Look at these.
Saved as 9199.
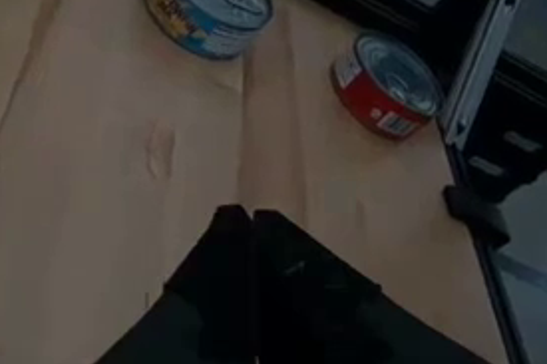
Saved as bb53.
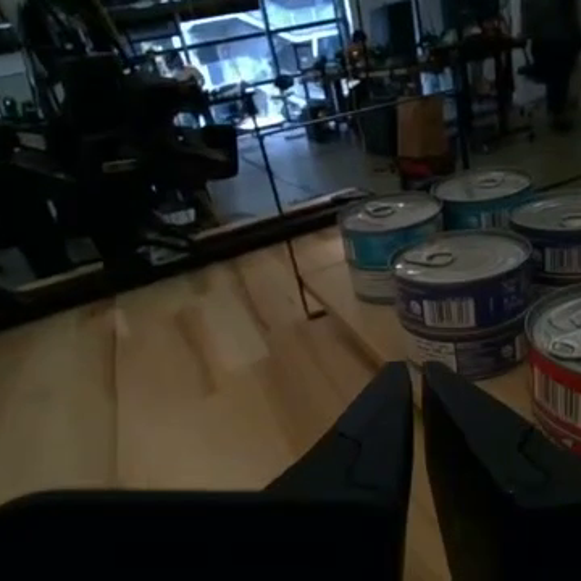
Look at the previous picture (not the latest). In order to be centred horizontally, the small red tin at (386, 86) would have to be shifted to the left.
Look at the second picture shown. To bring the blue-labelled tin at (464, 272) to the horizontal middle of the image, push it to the left.
